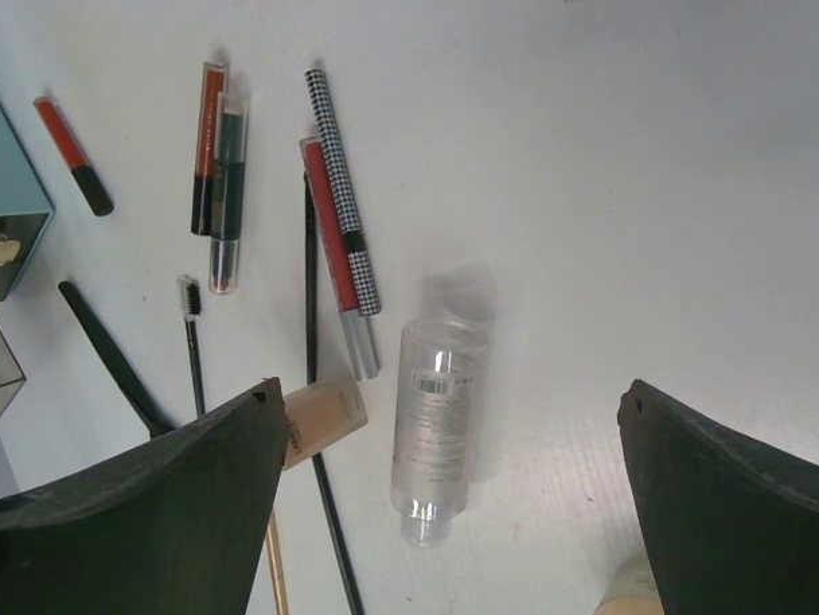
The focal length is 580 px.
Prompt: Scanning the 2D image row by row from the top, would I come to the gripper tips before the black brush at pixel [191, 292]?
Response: no

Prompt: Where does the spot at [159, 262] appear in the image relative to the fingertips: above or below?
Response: above

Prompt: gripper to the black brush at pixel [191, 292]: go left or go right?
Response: left

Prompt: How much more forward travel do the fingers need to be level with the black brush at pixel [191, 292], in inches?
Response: 7.3

